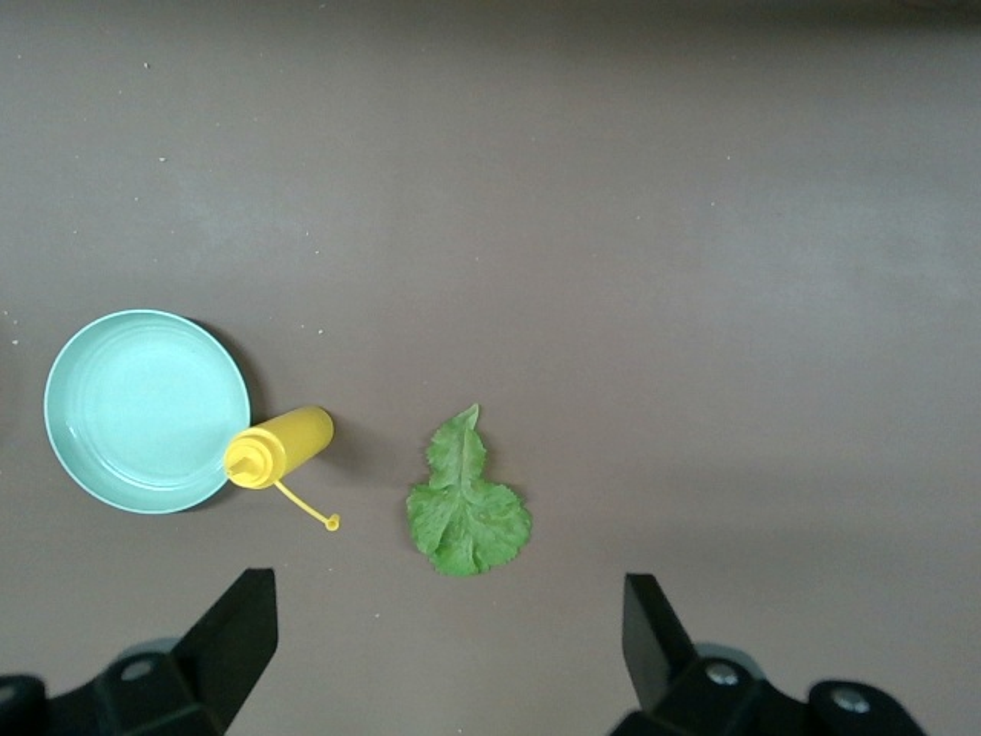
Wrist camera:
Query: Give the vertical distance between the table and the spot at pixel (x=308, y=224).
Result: Measured up from the table, the spot at pixel (x=308, y=224) is at 0.0 cm.
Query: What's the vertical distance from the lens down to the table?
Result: The camera is 58.2 cm above the table.
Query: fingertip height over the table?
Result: The fingertips are 42.4 cm off the table.
